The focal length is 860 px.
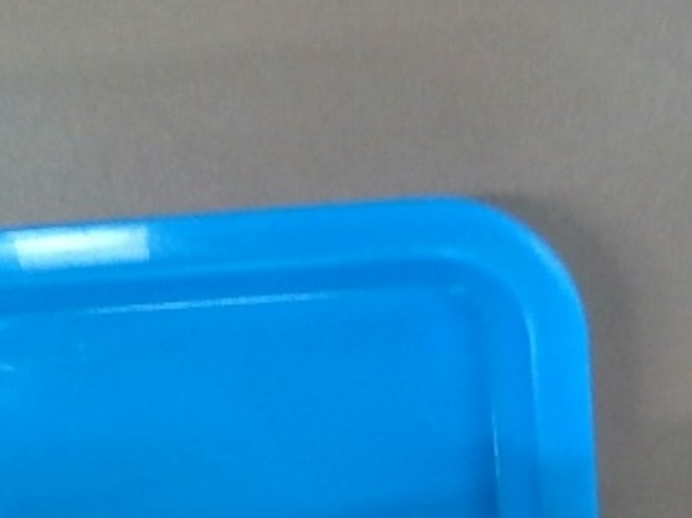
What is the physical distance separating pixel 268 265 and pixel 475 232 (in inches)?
1.95

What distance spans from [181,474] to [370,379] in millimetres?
61

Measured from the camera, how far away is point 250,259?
0.208 meters

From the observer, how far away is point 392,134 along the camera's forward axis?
0.234m

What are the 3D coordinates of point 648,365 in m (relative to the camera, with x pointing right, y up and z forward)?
(0.083, -0.029, 0.228)

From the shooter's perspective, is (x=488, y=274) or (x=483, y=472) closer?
(x=488, y=274)

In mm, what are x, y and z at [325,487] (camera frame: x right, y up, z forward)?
(-5, -64, 242)

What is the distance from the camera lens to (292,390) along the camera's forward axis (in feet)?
0.790

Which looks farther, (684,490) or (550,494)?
(684,490)

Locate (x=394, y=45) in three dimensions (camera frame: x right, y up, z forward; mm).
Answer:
(14, 57, 232)

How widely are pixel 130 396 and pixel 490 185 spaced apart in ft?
0.381

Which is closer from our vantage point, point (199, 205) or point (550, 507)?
point (550, 507)

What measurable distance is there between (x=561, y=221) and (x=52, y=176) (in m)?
0.140

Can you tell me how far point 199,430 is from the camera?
0.808ft

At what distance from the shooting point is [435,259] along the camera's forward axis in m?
0.202

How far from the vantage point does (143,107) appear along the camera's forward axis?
0.244 meters

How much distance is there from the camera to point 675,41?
0.220m

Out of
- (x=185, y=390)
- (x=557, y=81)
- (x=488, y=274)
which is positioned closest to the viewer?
(x=488, y=274)

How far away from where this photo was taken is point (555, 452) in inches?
7.97

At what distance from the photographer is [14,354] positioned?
253 millimetres

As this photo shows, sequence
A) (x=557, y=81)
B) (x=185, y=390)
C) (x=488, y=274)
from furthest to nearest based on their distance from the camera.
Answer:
(x=185, y=390)
(x=557, y=81)
(x=488, y=274)

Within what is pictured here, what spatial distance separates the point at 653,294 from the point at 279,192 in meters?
0.106

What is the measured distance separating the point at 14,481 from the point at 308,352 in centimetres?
9.4
